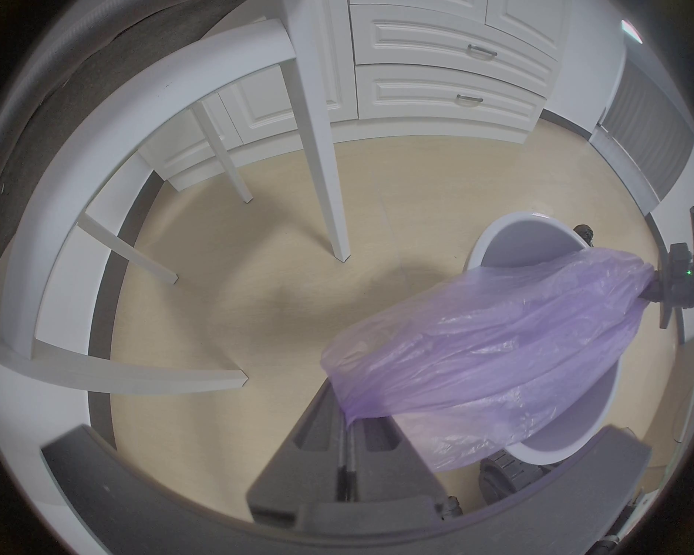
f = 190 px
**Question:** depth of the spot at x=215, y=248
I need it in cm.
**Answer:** The depth is 46.8 centimeters.

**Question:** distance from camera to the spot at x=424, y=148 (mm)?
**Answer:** Estimated at 566 millimeters.

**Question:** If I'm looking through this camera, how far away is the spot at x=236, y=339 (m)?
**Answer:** Depth: 0.360 meters.

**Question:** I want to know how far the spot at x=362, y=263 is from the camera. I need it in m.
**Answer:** 0.406 meters or so.

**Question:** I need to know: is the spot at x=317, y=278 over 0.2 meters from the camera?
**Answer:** Yes

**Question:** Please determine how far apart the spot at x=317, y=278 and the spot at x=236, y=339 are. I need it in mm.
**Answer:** Roughly 219 millimeters.

